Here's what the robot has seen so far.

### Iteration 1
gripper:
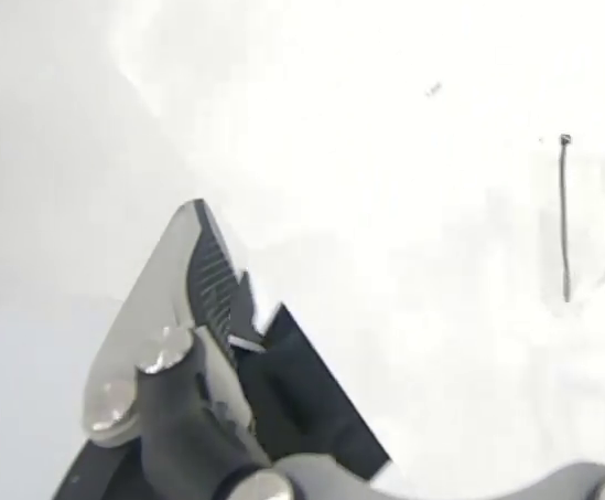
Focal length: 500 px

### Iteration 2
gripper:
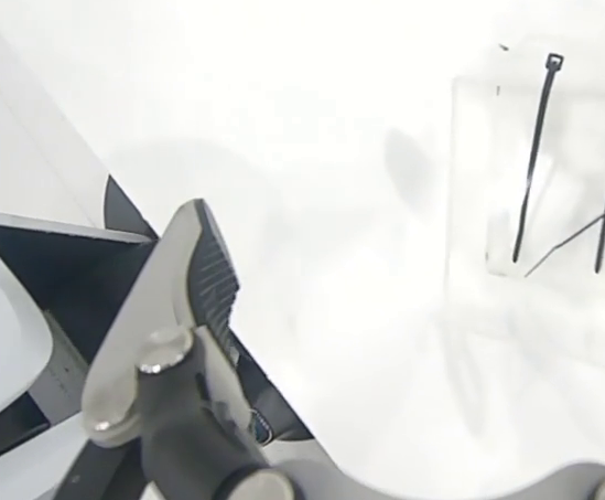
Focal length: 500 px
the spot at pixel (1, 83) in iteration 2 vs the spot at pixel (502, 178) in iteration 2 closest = the spot at pixel (502, 178) in iteration 2
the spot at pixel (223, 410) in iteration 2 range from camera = 0.088 m
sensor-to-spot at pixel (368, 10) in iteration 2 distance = 0.197 m
